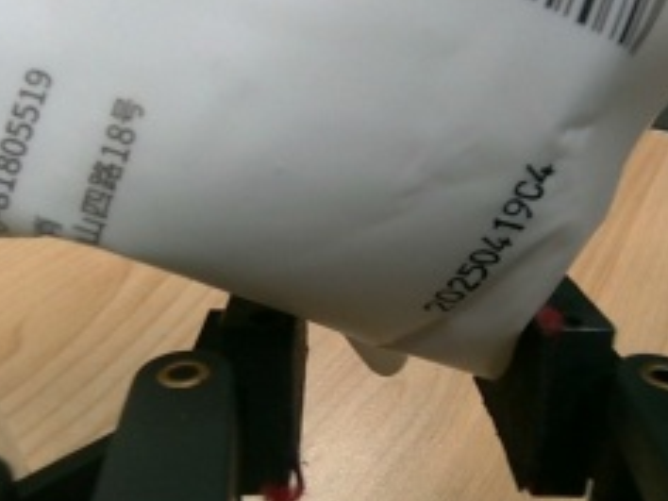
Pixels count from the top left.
What distance is the pouch at (225, 117) from the camera at? (Unit: mm) A rough figure will do. Answer: The pouch at (225, 117) lies at roughly 61 mm from the camera.
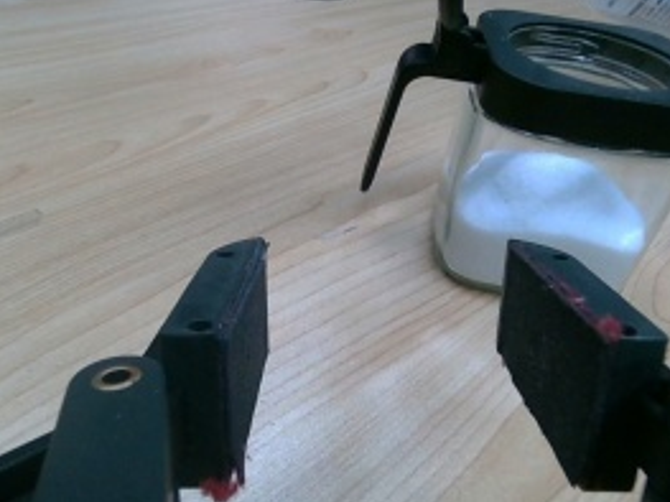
What distance is the jar at (556, 187) from the camera at? (Unit: mm) A rough figure will do. Answer: The jar at (556, 187) lies at roughly 179 mm from the camera.
